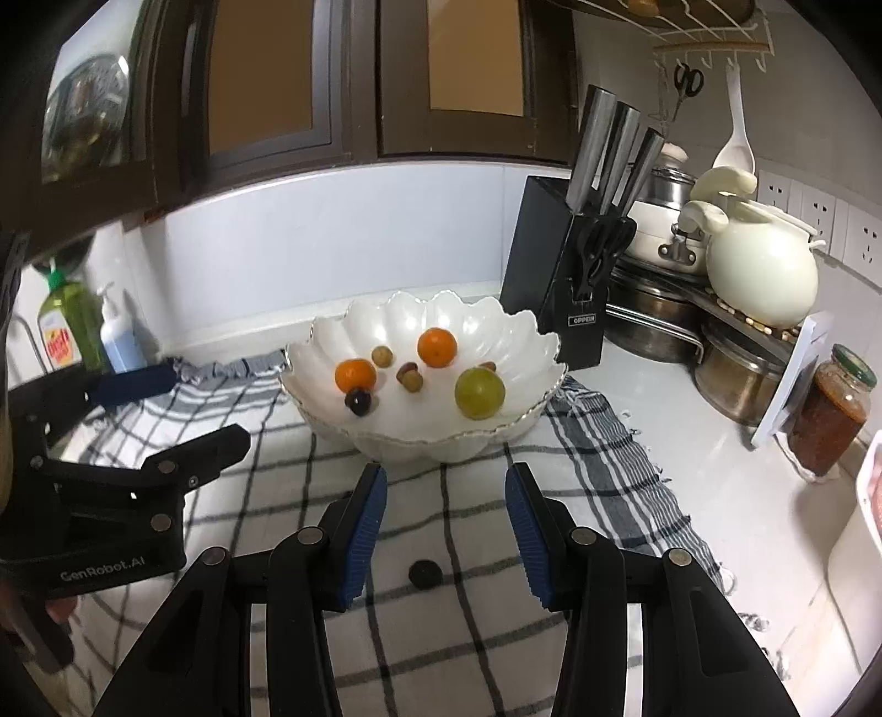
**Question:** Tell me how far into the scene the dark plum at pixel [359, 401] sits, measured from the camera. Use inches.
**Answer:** 13.0in.

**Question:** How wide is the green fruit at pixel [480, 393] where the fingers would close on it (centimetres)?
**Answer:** 4.8cm.

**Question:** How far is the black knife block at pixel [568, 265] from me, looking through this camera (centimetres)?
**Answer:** 34.2cm.

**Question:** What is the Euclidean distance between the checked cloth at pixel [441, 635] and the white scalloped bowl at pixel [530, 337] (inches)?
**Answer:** 12.2in.

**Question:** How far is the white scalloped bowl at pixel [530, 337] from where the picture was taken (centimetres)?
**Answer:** 37.8cm.

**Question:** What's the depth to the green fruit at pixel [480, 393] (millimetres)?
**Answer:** 310mm.

